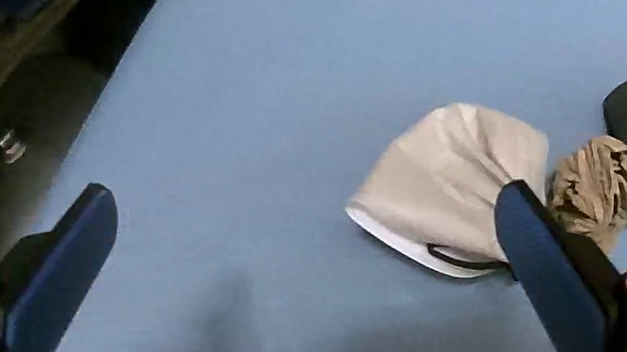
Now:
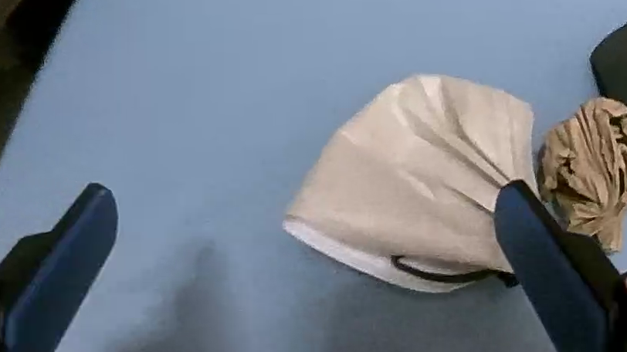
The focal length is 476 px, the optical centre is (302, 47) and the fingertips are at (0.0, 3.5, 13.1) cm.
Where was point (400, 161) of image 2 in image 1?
[438, 170]
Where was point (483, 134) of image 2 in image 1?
[507, 156]
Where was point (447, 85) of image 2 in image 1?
[481, 114]
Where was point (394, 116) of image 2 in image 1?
[438, 134]
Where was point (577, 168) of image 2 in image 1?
[580, 190]
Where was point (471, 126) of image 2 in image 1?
[497, 148]
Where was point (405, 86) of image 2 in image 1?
[448, 111]
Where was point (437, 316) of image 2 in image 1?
[457, 303]
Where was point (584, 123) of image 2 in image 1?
[590, 155]
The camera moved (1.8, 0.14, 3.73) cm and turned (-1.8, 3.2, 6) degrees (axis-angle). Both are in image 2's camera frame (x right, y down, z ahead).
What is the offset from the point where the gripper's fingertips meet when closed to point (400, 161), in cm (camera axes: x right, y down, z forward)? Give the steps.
Same point in image 1: (438, 170)
Lens distortion: too large to triangulate
Depth ≈ 14.9 cm
Right of the camera ≈ 3.2 cm
Down from the camera ≈ 3.7 cm
From the fingertips = (right, down, depth) - fingertips = (3.2, 3.7, 14.9) - (0.0, 3.5, 13.1) = (3.2, 0.2, 1.8) cm
If I closed now, would that point be between the fingertips? no
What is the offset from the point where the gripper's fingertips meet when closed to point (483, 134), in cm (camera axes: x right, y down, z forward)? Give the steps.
Same point in image 1: (507, 156)
Lens distortion: too large to triangulate
Depth ≈ 16.2 cm
Right of the camera ≈ 6.6 cm
Down from the camera ≈ 3.2 cm
From the fingertips = (right, down, depth) - fingertips = (6.6, 3.2, 16.2) - (0.0, 3.5, 13.1) = (6.6, -0.3, 3.1) cm
If I closed now, would that point be between the fingertips? no
